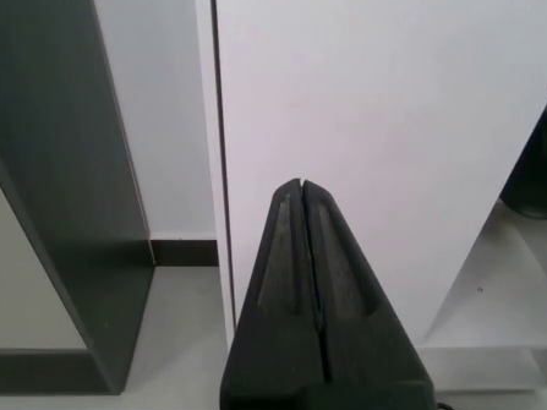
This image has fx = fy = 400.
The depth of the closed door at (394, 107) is 33 cm.
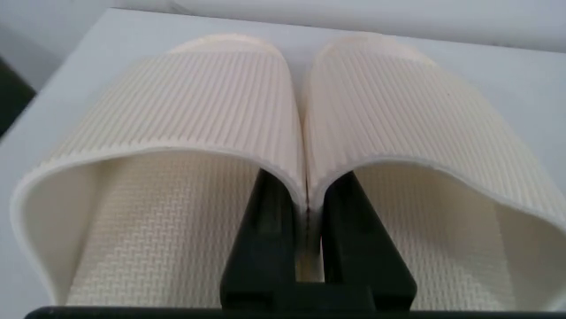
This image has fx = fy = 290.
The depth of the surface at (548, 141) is 24 cm.
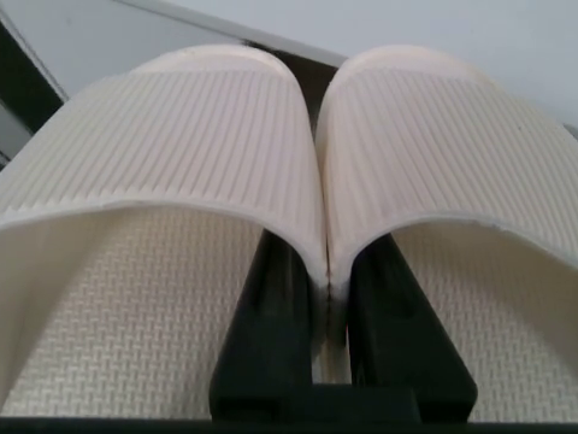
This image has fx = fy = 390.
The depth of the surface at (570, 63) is 31 cm.
